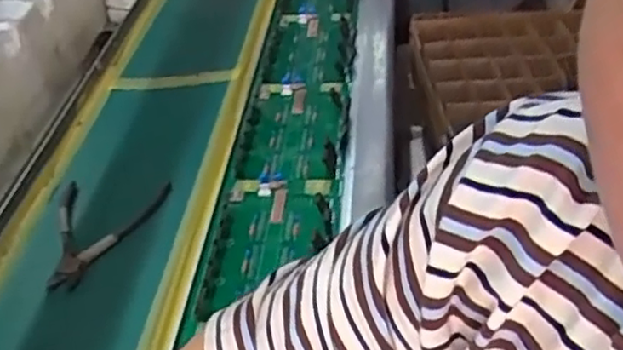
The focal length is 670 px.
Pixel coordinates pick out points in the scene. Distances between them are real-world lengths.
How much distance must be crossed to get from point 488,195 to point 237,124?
1.614 ft

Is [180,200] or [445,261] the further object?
[180,200]

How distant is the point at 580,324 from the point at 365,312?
0.10 metres

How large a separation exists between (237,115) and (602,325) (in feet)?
1.79

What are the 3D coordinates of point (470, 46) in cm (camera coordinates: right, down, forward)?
(20.2, -16.3, 85.0)

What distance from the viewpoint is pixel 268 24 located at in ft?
3.00

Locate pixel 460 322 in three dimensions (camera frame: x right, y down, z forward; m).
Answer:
(0.063, 0.063, 0.287)

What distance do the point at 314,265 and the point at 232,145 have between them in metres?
0.36

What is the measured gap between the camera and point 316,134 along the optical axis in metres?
0.72

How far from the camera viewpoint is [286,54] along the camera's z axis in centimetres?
85.4

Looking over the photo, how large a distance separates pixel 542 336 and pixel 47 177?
56.7 centimetres

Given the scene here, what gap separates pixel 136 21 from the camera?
96.2 cm

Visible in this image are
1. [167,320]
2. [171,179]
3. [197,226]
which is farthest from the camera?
[171,179]

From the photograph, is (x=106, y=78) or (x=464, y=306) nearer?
(x=464, y=306)

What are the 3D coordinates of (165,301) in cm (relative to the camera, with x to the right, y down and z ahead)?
(-12.2, 10.5, 55.2)

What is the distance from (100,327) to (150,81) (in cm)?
36.2

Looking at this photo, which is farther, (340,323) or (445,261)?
(340,323)

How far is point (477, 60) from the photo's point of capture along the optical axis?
82.4cm

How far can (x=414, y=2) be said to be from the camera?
1396 mm

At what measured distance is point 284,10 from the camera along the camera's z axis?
94.4 centimetres

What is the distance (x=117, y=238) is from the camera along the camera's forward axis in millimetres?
610

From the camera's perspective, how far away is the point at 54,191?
679mm

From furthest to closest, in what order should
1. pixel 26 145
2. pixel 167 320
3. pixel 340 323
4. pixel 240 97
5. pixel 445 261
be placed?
pixel 26 145
pixel 240 97
pixel 167 320
pixel 340 323
pixel 445 261
